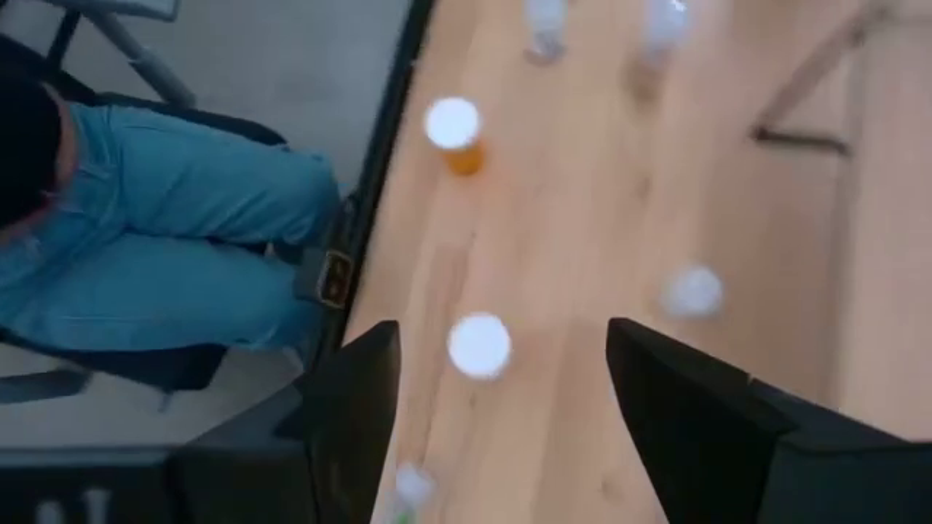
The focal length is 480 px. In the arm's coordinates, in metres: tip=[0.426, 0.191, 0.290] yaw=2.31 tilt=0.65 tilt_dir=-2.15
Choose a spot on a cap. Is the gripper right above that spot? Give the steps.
Cap: at (481, 341)
Where the gripper would land: (547, 378)
Error right in the image ≈ -0.044 m
Error up in the image ≈ 0.025 m
Image right, in the arm's axes = (cos(yaw), sin(yaw)) = (cos(2.31), sin(2.31)) = (-0.674, 0.739)
Image up, in the arm's axes = (-sin(yaw), cos(yaw)) = (-0.739, -0.674)
Move = error right × image right + error up × image up = -0.044 × (-0.674, 0.739) + 0.025 × (-0.739, -0.674) = (0.011, -0.049) m
New position = tip + move = (0.426, 0.191) + (0.011, -0.049) = (0.437, 0.142) m
Length of the move = √(0.011² + (-0.049)²) = 0.050 m
Lined up (within 0.02 m)? 0.050 ≥ 0.02, so no
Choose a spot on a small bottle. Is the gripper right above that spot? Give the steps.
Small bottle: at (542, 53)
Where the gripper would land: (547, 378)
Error right in the image ≈ 0.010 m
Error up in the image ≈ 0.302 m
Image right, in the arm's axes = (cos(yaw), sin(yaw)) = (cos(2.31), sin(2.31)) = (-0.674, 0.739)
Image up, in the arm's axes = (-sin(yaw), cos(yaw)) = (-0.739, -0.674)
Move = error right × image right + error up × image up = 0.010 × (-0.674, 0.739) + 0.302 × (-0.739, -0.674) = (-0.230, -0.196) m
New position = tip + move = (0.426, 0.191) + (-0.230, -0.196) = (0.196, -0.005) m
Length of the move = √((-0.230)² + (-0.196)²) = 0.302 m
Lined up (within 0.02 m)? 0.302 ≥ 0.02, so no
